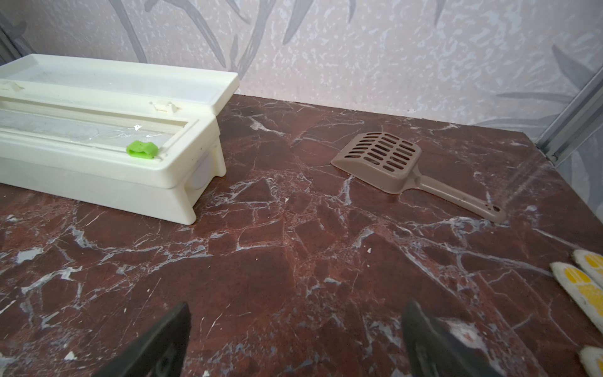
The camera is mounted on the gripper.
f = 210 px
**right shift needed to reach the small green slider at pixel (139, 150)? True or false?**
false

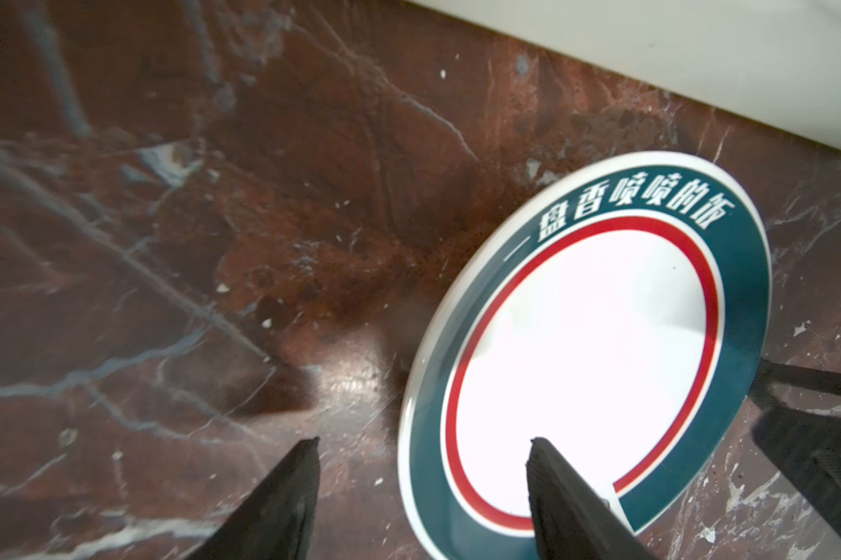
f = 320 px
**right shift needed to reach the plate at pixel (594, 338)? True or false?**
true

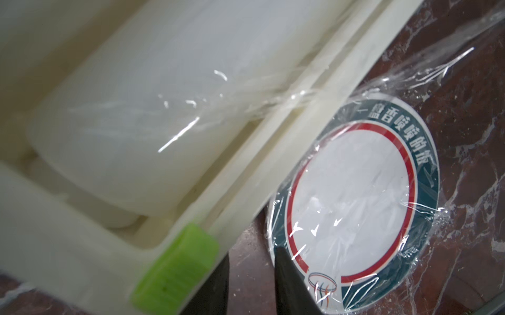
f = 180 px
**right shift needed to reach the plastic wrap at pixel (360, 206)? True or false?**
true

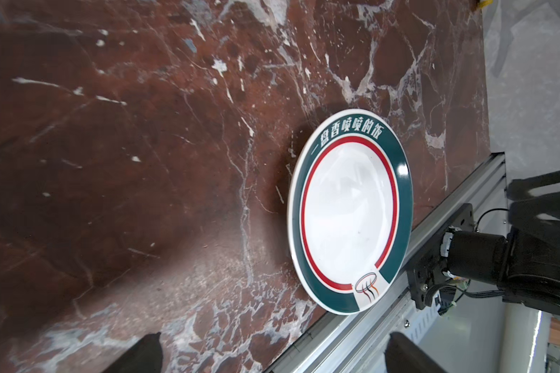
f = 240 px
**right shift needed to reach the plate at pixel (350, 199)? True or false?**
true

